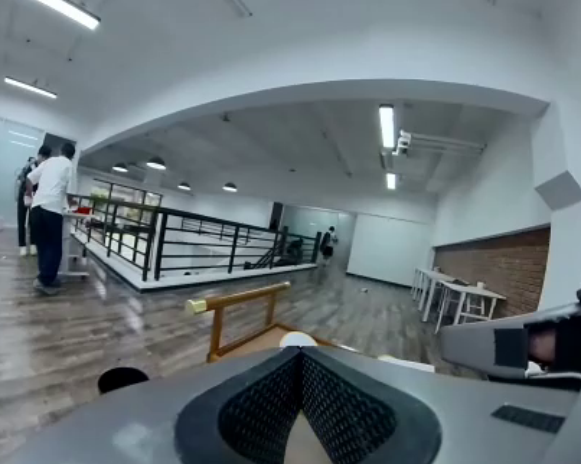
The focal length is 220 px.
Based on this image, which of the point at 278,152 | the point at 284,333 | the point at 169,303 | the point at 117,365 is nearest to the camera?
the point at 284,333

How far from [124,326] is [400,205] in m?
6.050

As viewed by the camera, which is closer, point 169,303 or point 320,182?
point 169,303

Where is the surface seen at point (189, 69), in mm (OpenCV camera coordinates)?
(-1281, -2067, 2304)

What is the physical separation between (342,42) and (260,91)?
797 millimetres

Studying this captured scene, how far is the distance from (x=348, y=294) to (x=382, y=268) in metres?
1.928

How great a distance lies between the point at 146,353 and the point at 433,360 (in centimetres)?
246.4

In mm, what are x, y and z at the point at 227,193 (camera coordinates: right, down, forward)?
(-1616, -981, 5454)

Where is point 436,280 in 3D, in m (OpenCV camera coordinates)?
(2.212, 0.721, 2.911)

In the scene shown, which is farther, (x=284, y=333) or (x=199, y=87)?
(x=199, y=87)

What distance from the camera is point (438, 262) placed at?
191.86 inches

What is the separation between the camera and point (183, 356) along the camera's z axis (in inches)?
51.30

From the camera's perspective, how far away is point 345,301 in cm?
357.7

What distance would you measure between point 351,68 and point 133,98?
11.981 feet

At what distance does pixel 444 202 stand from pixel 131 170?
26.831 feet

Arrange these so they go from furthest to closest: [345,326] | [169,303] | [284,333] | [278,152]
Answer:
[278,152] → [345,326] → [169,303] → [284,333]

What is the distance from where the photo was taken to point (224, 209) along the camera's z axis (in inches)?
212.32

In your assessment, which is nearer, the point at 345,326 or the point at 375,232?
the point at 345,326

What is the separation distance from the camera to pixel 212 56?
2.132 m

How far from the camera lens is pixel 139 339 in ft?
4.383

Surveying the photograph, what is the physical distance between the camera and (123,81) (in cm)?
325.1

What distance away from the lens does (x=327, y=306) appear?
10.345 feet

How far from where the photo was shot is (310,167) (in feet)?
19.072
